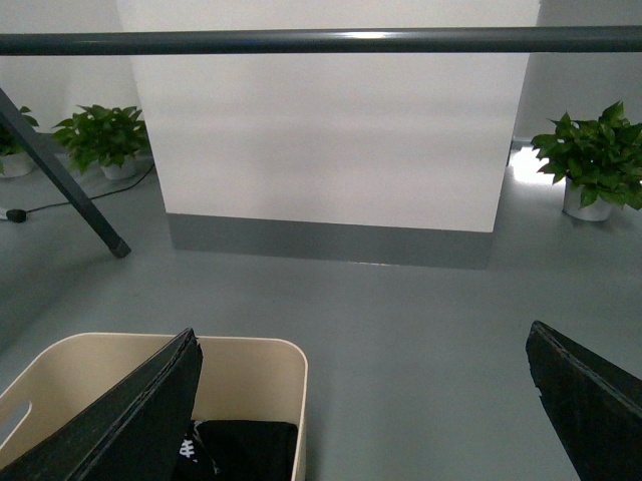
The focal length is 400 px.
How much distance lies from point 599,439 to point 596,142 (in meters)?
1.352

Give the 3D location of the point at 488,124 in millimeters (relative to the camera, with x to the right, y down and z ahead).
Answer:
(356, -258, 849)

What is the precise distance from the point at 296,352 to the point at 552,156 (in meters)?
1.095

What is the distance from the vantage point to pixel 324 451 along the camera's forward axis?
636 millimetres

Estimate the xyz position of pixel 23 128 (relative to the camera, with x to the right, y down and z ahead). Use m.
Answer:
(-0.607, -0.238, 0.807)

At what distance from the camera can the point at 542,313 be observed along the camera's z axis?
35.48 inches

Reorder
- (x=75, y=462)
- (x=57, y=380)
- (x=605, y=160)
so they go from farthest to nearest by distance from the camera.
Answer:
(x=605, y=160) > (x=57, y=380) > (x=75, y=462)

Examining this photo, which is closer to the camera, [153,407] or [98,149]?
[153,407]

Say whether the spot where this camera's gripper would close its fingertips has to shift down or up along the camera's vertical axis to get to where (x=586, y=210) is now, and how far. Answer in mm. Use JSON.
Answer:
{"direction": "up", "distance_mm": 131}

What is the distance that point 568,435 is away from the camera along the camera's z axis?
86 millimetres

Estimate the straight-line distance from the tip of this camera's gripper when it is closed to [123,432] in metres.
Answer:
0.054

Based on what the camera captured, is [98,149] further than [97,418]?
Yes

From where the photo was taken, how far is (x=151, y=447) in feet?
0.250

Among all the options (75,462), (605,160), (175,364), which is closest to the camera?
(75,462)

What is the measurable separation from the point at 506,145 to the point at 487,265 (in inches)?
13.17

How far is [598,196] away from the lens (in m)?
1.168

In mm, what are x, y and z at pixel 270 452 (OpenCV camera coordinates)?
(-72, 293, 561)

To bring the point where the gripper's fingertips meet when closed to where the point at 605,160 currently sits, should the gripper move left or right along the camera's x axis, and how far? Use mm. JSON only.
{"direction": "right", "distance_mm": 813}

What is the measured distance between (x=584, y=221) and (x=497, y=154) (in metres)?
0.611

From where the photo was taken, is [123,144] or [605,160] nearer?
[605,160]

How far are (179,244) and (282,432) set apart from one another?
2.438 ft

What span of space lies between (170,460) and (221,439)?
565 millimetres

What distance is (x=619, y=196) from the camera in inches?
43.96

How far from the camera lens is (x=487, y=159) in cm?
89.0

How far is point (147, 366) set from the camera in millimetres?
80

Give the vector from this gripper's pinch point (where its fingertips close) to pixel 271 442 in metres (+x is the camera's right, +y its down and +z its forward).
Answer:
(-0.080, 0.261, 0.471)

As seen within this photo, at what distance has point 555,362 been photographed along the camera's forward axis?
88 mm
